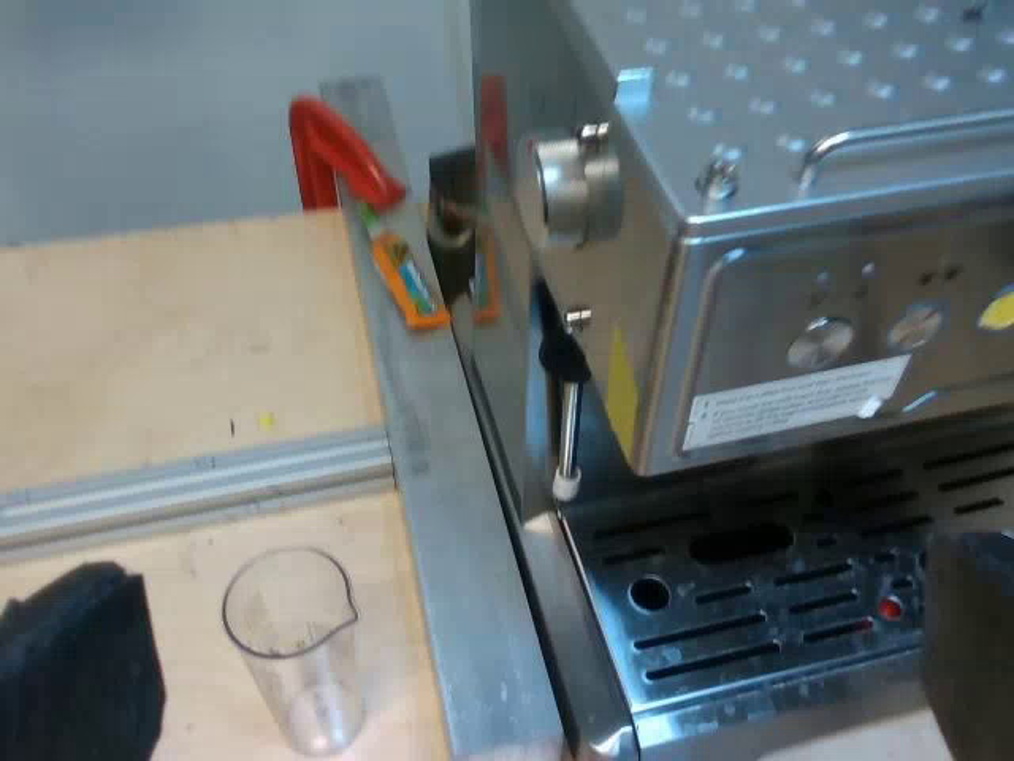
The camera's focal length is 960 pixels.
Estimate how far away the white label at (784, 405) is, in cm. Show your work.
True span ≈ 6.7 cm
Endpoints: (688, 424), (896, 383)
Apparent span = sqrt((896 - 688)^2 + (424 - 383)^2) = 212 px
Depth = focal length * true span / apparent span = 960 * 6.7 / 212 = 30.3 cm
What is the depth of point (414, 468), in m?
0.521
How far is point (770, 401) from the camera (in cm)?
28.9
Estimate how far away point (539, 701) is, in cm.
43.5
